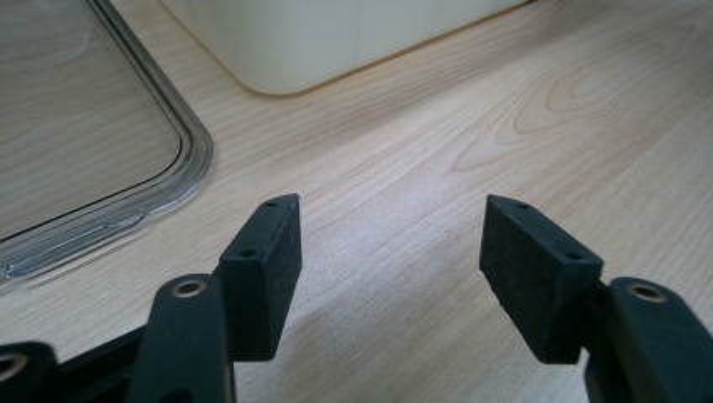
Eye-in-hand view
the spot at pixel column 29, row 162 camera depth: 14.8 cm.
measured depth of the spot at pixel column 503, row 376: 10.8 cm.
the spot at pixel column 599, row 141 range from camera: 17.7 cm.
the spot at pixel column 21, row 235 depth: 12.2 cm.
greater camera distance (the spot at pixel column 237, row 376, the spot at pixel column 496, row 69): The spot at pixel column 496, row 69.
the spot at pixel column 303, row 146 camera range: 16.4 cm.
